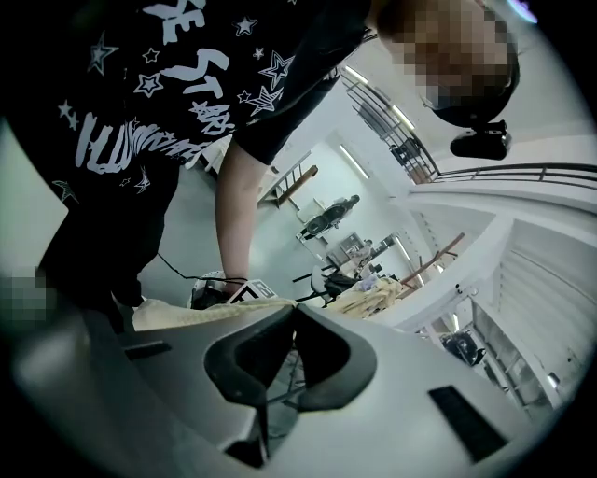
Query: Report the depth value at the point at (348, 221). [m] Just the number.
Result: 4.242
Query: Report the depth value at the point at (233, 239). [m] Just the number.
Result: 0.303
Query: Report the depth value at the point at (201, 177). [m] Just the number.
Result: 1.726
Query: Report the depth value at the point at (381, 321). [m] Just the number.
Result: 1.012
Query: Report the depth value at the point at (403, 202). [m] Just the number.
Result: 2.747
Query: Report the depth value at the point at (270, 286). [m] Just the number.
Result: 1.545
